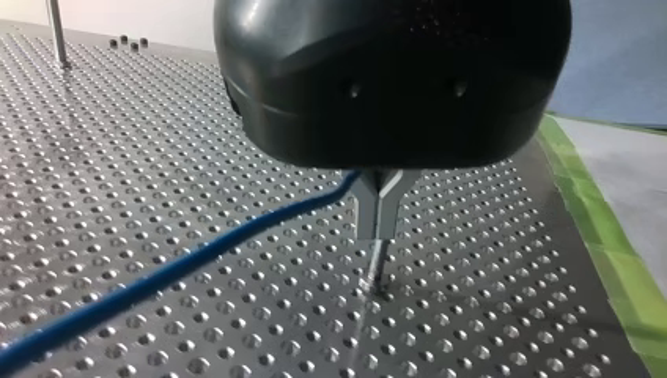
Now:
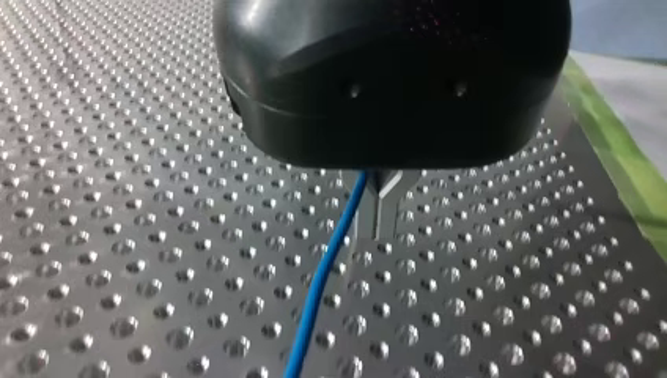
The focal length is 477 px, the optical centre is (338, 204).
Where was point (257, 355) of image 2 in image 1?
out of view
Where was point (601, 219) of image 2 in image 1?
[595, 332]
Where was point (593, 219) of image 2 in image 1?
[587, 333]
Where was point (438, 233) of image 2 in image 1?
[439, 360]
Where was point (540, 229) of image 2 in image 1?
[537, 347]
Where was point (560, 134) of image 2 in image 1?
[553, 228]
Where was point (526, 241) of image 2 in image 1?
[524, 365]
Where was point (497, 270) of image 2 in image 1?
out of view
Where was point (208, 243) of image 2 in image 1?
out of view
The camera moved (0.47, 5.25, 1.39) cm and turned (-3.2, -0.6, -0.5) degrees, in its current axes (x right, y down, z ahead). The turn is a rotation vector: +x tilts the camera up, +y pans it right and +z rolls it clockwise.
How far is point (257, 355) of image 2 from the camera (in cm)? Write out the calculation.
Match in image 1: out of view, so can't triangulate
Depth by eye ≈ 16.5 cm
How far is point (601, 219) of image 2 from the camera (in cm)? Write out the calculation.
Match in image 1: (595, 332)
Lens distortion: small
Corrected for the turn = (595, 332) rotated by (3.2, 0.6, 0.5) degrees = (597, 307)
Parallax in y = 307 - 219 = 88 px
Pixels from centre = 307 - 204 = 103 px
Depth = (focal length * move down - pixels from centre * move ahead) / parallax = (477 * 5.25 - 103 * 1.39) / 88 = (2504.25 - 143.17) / 88 = 2361.08 / 88 = 26.8 cm
